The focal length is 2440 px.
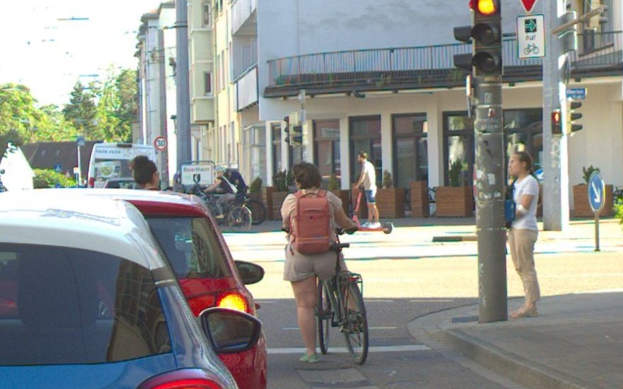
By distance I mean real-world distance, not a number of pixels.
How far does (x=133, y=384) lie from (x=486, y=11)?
69.1 m

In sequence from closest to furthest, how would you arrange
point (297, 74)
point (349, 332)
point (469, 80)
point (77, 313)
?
point (77, 313), point (349, 332), point (469, 80), point (297, 74)

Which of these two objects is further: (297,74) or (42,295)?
(297,74)

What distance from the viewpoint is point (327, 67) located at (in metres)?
73.9

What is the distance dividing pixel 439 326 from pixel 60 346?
18.5 meters

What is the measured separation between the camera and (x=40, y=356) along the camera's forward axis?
18.5 feet

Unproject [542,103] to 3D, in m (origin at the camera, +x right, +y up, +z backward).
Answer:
(6.48, 2.53, -68.63)

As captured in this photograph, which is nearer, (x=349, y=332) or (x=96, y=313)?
(x=96, y=313)

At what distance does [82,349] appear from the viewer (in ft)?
19.2

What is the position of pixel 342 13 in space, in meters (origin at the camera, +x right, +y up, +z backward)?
(0.94, 5.44, -73.92)

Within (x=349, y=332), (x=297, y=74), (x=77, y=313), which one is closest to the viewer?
(x=77, y=313)

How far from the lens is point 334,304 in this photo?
67.1ft

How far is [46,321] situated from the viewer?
5.76 meters

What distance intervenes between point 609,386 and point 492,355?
4.42 meters

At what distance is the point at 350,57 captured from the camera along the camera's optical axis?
74.0 meters

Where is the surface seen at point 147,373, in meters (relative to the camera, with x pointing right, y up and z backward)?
(-0.40, -0.44, -5.99)

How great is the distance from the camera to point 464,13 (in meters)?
74.3

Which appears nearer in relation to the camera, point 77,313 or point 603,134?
point 77,313

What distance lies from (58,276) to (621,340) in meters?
14.1

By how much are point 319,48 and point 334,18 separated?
102 cm

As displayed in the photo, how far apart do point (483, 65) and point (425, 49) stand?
1851 mm

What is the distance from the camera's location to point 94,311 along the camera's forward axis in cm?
592

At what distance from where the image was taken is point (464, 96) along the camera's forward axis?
70.5 metres
